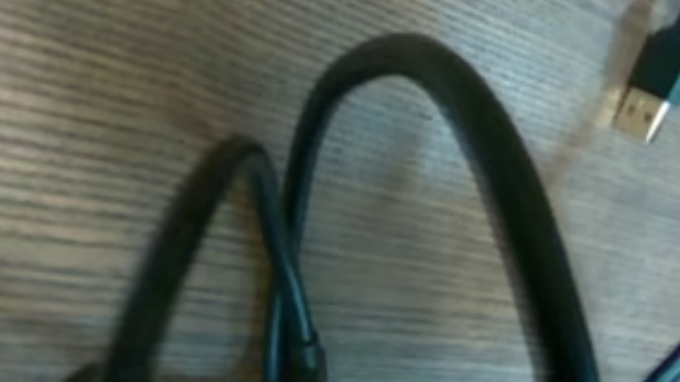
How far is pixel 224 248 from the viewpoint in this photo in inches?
6.65

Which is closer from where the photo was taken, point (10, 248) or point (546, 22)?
point (10, 248)

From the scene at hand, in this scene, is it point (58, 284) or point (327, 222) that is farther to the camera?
point (327, 222)

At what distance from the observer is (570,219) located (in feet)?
0.76

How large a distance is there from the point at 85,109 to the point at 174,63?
1.9 cm

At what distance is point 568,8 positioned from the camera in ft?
0.67

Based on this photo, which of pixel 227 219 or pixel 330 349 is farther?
pixel 330 349

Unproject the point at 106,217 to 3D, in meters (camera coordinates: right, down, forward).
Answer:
(-0.045, 0.005, 0.152)

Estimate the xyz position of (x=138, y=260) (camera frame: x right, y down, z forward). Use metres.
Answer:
(-0.041, 0.014, 0.159)

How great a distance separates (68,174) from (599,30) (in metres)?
0.14

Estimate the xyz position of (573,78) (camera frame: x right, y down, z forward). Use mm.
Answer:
(64, -31, 213)

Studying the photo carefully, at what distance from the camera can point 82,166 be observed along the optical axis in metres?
0.15

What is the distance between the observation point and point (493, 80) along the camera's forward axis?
0.645 feet

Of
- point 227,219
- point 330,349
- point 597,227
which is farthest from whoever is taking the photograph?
point 597,227

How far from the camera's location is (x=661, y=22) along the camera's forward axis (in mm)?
227

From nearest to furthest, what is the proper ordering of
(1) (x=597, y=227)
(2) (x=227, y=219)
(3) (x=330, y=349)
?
(2) (x=227, y=219)
(3) (x=330, y=349)
(1) (x=597, y=227)

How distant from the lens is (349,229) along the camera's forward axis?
7.33 inches

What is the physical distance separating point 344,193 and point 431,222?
0.03 m

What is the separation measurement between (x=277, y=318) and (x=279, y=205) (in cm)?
2.8

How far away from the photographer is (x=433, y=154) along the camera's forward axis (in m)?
0.19

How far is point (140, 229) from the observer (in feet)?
0.51

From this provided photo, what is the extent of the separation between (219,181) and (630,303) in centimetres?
16.5
